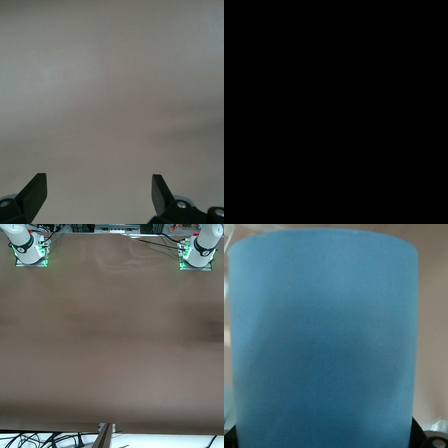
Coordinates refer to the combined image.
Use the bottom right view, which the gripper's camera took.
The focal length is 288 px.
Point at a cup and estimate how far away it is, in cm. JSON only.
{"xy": [324, 348], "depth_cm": 9.0}
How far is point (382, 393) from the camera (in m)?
0.099
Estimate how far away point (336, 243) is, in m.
0.087
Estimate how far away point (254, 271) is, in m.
0.093
